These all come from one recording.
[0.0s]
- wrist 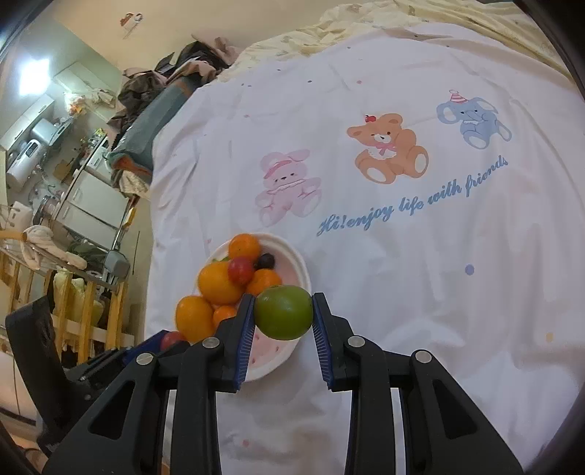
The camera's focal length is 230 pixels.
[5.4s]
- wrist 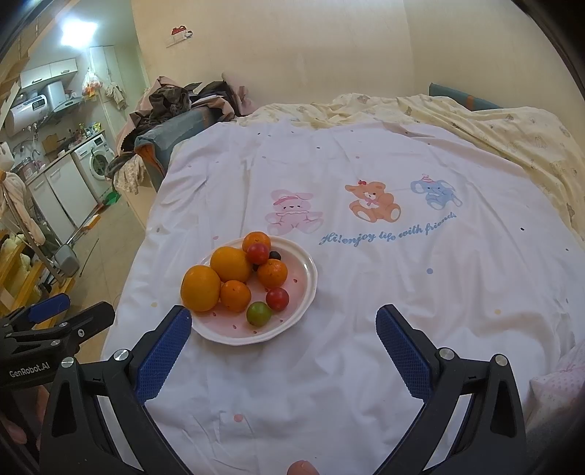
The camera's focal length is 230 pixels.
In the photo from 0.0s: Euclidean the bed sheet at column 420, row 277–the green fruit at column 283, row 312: 6.5 inches.
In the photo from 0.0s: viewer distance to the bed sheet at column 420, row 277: 7.7 inches.
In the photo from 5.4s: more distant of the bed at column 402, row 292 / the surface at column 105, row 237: The surface at column 105, row 237.
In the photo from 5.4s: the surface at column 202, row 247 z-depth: 15.4 inches.
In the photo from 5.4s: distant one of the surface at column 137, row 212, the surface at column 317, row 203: The surface at column 137, row 212.
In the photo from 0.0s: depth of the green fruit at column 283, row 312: 4.1 inches.
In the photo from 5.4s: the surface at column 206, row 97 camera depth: 41.6 inches.
